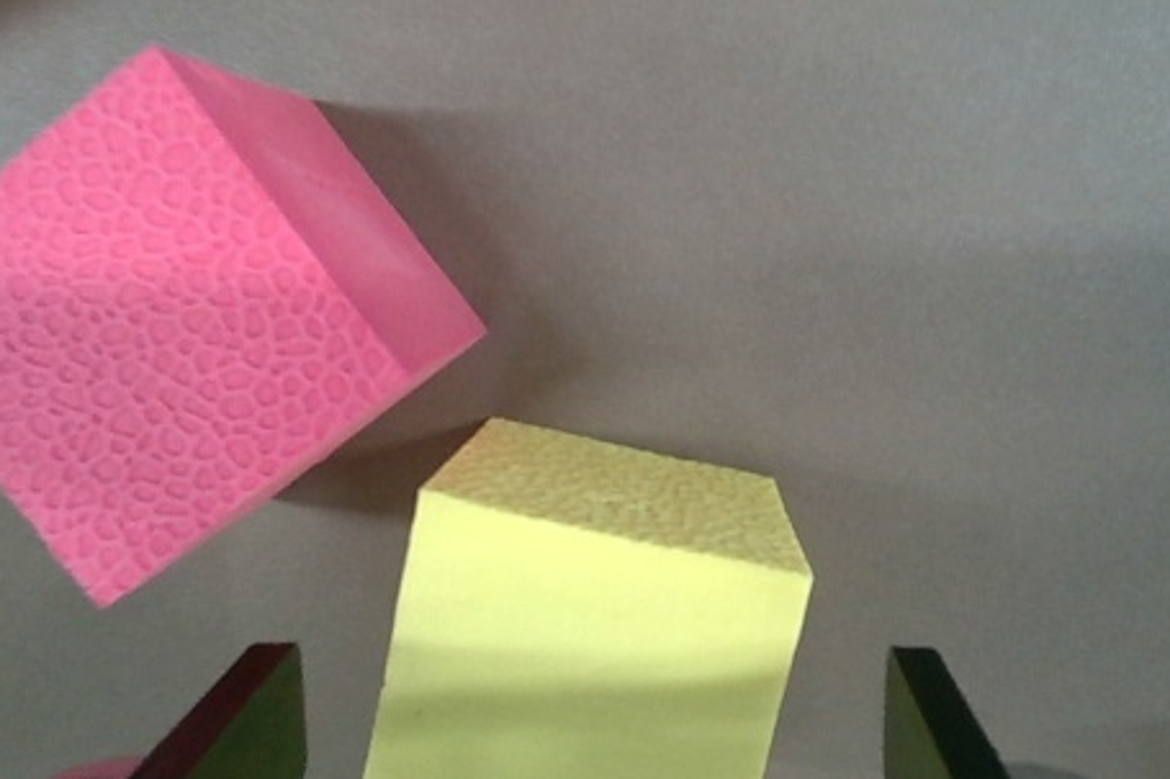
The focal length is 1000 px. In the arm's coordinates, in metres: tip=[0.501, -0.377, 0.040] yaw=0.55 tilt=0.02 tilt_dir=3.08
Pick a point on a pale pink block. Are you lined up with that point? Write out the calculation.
Pale pink block: pixel (181, 296)
Spot straight below the gripper: (593, 704)
Gap right in the image ≈ -0.056 m
Gap up in the image ≈ 0.069 m
Image right, in the arm's axes = (cos(yaw), sin(yaw)) = (cos(0.55), sin(0.55)) = (0.853, 0.523)
Image up, in the arm's axes = (-sin(yaw), cos(yaw)) = (-0.523, 0.853)
Move = gap right × image right + gap up × image up = -0.056 × (0.853, 0.523) + 0.069 × (-0.523, 0.853) = (-0.084, 0.030) m
New position = tip + move = (0.501, -0.377) + (-0.084, 0.030) = (0.417, -0.347) m
Length of the move = √((-0.084)² + 0.030²) = 0.089 m
Lined up (within 0.02 m)? 0.089 ≥ 0.02, so no
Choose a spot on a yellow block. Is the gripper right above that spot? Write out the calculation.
Yellow block: pixel (605, 600)
Spot straight below the gripper: (593, 704)
Gap right in the image ≈ 0.004 m
Gap up in the image ≈ 0.023 m
Image right, in the arm's axes = (cos(yaw), sin(yaw)) = (cos(0.55), sin(0.55)) = (0.853, 0.523)
Image up, in the arm's axes = (-sin(yaw), cos(yaw)) = (-0.523, 0.853)
Move = gap right × image right + gap up × image up = 0.004 × (0.853, 0.523) + 0.023 × (-0.523, 0.853) = (-0.009, 0.022) m
New position = tip + move = (0.501, -0.377) + (-0.009, 0.022) = (0.492, -0.355) m
Length of the move = √((-0.009)² + 0.022²) = 0.024 m
Lined up (within 0.02 m)? 0.024 ≥ 0.02, so no
